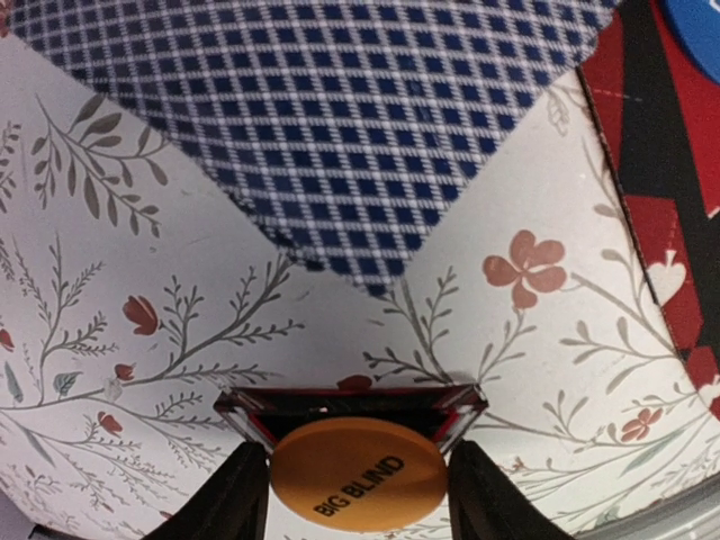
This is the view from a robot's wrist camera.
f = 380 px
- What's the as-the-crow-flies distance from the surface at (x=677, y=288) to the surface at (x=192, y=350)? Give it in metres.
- 0.129 m
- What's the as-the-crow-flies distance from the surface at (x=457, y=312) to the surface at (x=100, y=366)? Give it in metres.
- 0.108 m
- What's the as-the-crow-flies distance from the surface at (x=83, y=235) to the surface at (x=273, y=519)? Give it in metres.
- 0.118 m
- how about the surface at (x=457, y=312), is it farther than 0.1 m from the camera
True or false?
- false
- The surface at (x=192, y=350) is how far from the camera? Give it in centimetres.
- 9.5 cm
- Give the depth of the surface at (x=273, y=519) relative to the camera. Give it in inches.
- 4.8 in
